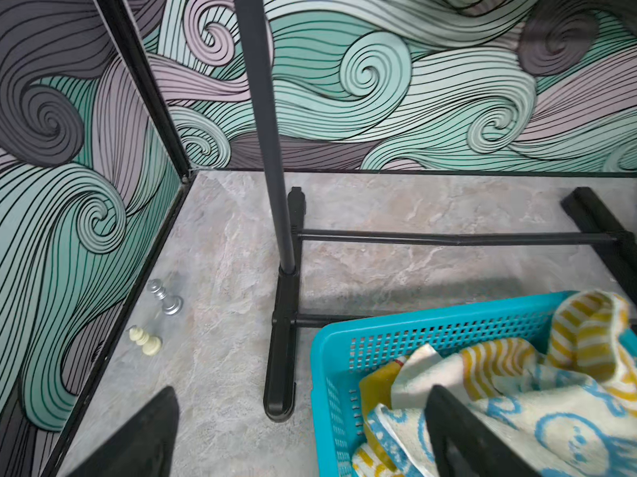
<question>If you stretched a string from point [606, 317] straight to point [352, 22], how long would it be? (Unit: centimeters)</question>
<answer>approx 52.3 cm</answer>
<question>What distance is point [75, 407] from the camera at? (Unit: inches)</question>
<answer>Estimated at 15.0 in.</answer>
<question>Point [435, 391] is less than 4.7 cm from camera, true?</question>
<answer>Nope.</answer>
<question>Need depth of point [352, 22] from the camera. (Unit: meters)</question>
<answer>About 0.482 m.</answer>
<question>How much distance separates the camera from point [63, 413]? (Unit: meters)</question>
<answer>Depth: 0.367 m.</answer>
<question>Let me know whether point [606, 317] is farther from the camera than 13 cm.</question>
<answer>Yep.</answer>
